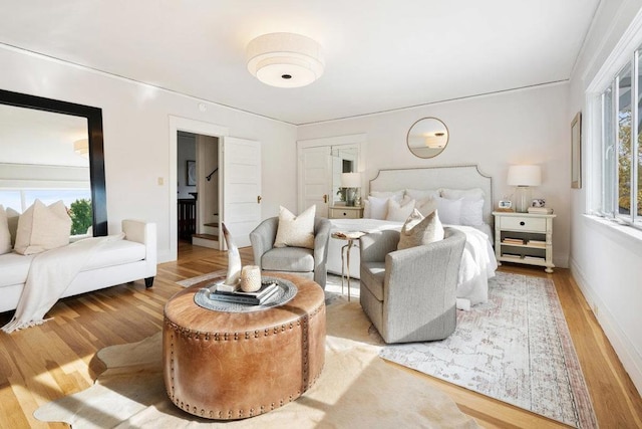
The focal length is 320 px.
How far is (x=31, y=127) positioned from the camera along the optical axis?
346 centimetres

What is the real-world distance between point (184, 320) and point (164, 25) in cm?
266

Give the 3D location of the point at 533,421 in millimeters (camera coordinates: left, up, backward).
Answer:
(-978, -952, -1453)

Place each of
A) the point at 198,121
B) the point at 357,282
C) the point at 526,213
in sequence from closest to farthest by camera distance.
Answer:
the point at 357,282 < the point at 526,213 < the point at 198,121

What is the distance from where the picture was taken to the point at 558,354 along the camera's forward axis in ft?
6.70

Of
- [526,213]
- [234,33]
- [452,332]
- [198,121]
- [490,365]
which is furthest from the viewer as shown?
[198,121]

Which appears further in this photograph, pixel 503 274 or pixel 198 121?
pixel 198 121

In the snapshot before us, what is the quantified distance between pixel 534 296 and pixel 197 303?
313 cm

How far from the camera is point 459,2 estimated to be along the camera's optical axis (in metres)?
2.50

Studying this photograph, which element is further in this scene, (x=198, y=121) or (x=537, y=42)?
(x=198, y=121)

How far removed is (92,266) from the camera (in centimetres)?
303

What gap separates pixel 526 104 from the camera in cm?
452

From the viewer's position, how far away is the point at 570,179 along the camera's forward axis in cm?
421

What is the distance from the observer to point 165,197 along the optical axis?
15.2 feet

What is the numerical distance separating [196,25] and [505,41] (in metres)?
2.96

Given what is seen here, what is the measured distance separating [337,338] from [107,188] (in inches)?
138

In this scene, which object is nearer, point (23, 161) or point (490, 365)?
point (490, 365)

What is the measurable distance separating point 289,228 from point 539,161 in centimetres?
372

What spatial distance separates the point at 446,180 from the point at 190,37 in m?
4.01

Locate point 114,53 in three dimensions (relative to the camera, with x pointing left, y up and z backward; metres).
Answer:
(2.22, 1.73, -3.39)

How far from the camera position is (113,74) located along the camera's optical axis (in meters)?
3.98

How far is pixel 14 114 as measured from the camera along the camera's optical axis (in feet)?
11.0

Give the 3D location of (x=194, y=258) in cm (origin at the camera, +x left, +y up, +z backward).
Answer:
(201, -70, -500)
